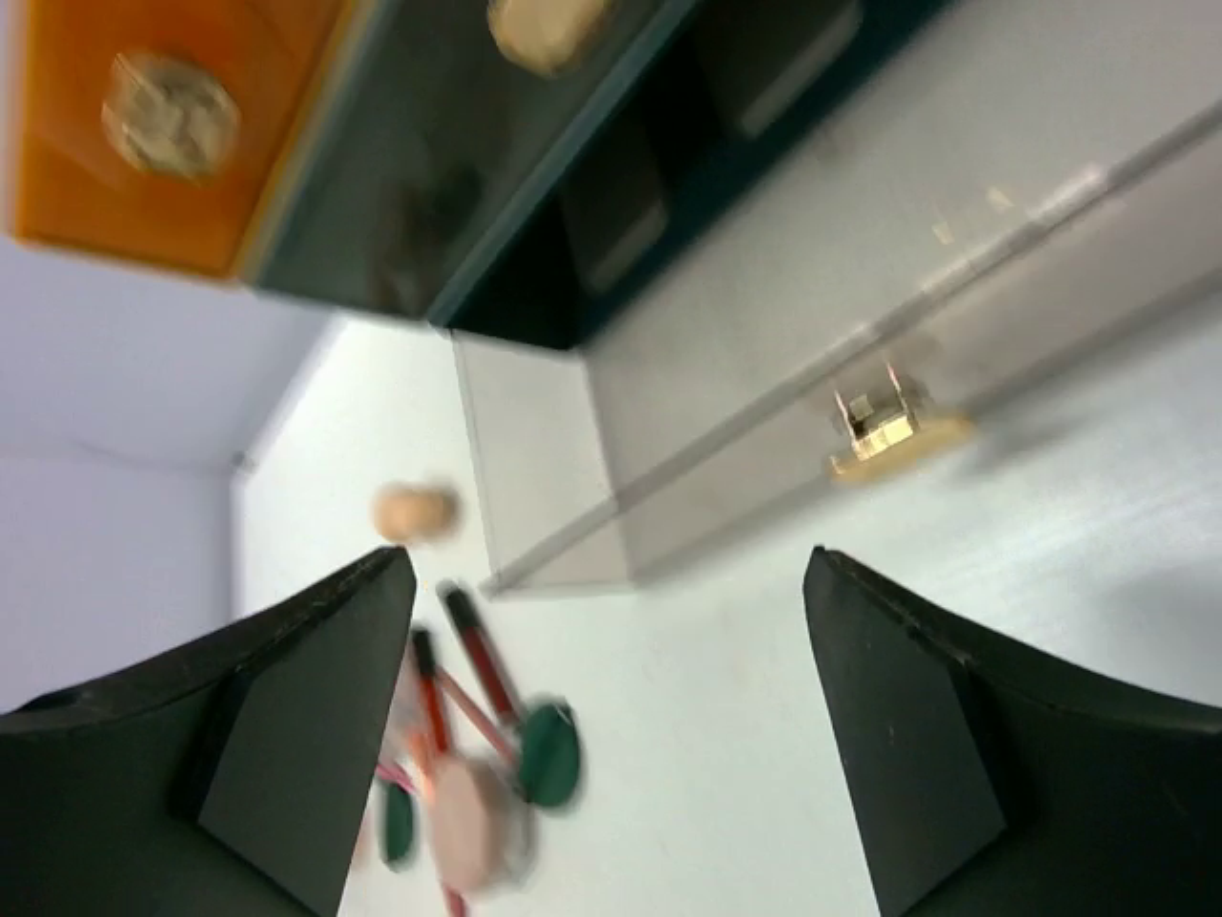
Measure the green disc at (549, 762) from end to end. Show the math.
Physical size ~ 4.9 cm
Edge pixels: (549, 703), (549, 809)
Size in pixels = 809 - 703 = 106 px
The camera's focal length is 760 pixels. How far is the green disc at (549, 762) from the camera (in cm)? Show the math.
Depth = focal length * physical size / size in pixels = 760 * 4.9 / 106 = 35.1 cm
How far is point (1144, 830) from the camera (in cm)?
5.5
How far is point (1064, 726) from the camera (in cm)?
6.3
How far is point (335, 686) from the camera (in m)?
0.11
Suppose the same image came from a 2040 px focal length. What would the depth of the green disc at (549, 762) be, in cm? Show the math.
Depth = focal length * physical size / size in pixels = 2040 * 4.9 / 106 = 94.3 cm
